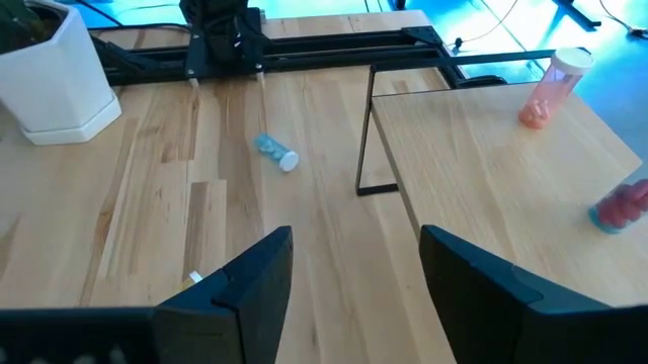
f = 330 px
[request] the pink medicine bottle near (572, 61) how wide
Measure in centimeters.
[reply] 2.3 centimeters
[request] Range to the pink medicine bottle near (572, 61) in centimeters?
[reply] 23.4 centimeters
